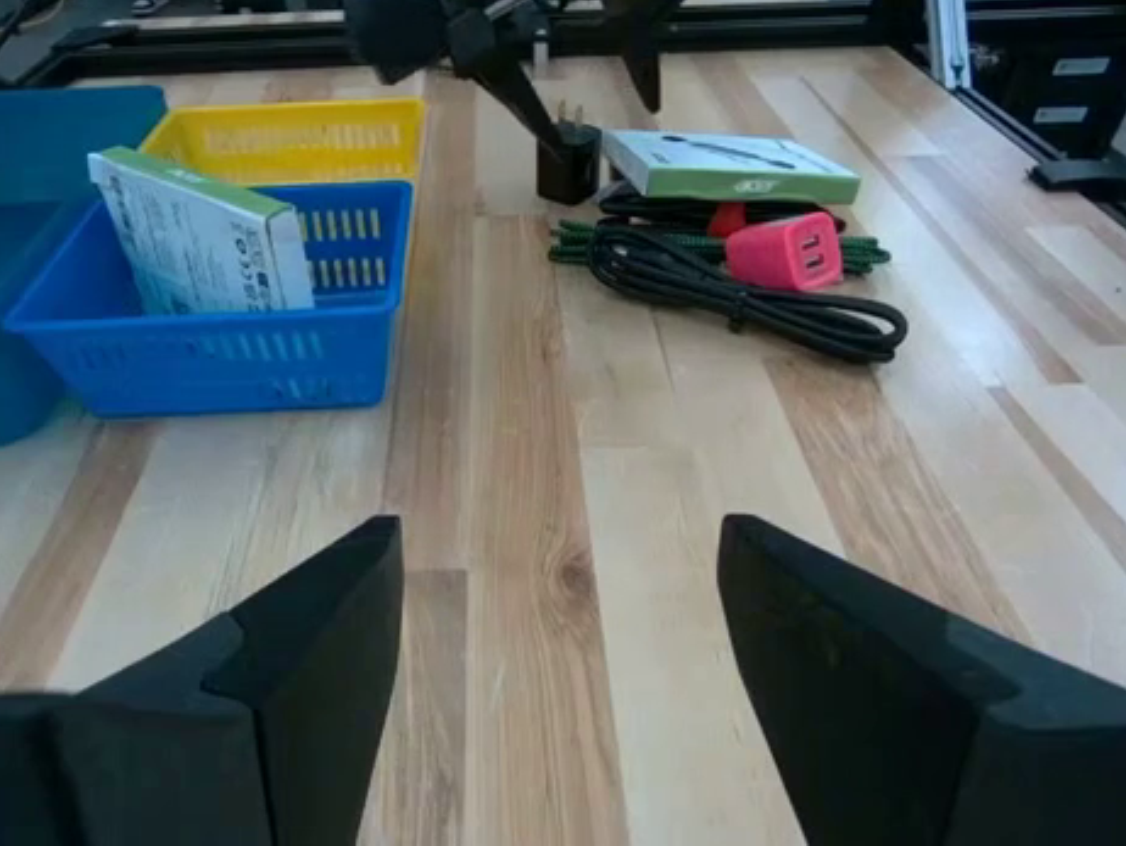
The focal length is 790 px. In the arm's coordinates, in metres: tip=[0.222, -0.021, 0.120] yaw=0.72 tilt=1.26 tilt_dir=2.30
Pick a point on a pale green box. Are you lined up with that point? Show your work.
Pale green box: pixel (201, 232)
Going straight down, the gripper lands: below the image
Offset right in the image ≈ -0.133 m
Offset up in the image ≈ 0.222 m
Image right, in the arm's axes = (cos(yaw), sin(yaw)) = (cos(0.72), sin(0.72)) = (0.752, 0.659)
Image up, in the arm's axes = (-sin(yaw), cos(yaw)) = (-0.659, 0.752)
Move = offset right × image right + offset up × image up = -0.133 × (0.752, 0.659) + 0.222 × (-0.659, 0.752) = (-0.246, 0.079) m
New position = tip + move = (0.222, -0.021) + (-0.246, 0.079) = (-0.024, 0.058) m
Length of the move = √((-0.246)² + 0.079²) = 0.258 m
Lined up (within 0.02 m)? 0.258 ≥ 0.02, so no
